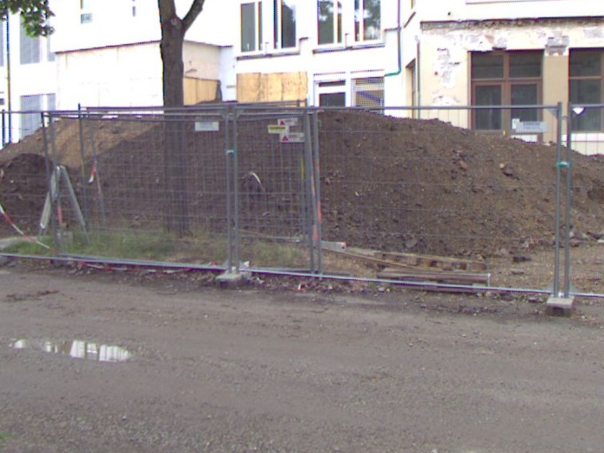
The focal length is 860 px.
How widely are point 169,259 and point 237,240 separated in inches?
41.7

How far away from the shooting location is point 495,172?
51.2 feet

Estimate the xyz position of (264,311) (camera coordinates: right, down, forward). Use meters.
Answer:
(-0.37, 0.78, 8.28)

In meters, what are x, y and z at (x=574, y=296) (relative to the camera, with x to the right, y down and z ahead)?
(2.61, 0.64, 8.89)

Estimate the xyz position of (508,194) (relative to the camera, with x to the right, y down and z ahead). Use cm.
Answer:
(338, -54, 1491)

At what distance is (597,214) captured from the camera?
16.8m

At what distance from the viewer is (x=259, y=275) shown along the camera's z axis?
400 inches

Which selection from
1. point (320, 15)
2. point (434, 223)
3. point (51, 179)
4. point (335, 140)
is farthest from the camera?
point (320, 15)

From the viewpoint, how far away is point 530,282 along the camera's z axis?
10.4 meters

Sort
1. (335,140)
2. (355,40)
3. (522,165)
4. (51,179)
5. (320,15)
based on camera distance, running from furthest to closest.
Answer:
1. (320,15)
2. (355,40)
3. (522,165)
4. (335,140)
5. (51,179)

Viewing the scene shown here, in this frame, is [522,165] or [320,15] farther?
[320,15]

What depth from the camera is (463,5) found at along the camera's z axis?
27.4 meters

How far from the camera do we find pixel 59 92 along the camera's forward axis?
125 ft

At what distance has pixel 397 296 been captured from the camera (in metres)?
9.35

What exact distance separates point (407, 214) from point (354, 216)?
835mm

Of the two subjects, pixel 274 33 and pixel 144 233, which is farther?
pixel 274 33

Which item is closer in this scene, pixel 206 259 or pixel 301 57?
pixel 206 259

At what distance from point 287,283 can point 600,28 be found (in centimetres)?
2100

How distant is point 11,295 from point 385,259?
4.83 meters

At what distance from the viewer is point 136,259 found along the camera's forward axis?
33.9 ft

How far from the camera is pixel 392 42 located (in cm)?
3382

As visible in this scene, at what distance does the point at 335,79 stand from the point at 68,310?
35.7 metres

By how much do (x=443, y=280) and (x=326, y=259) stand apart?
4.68 ft
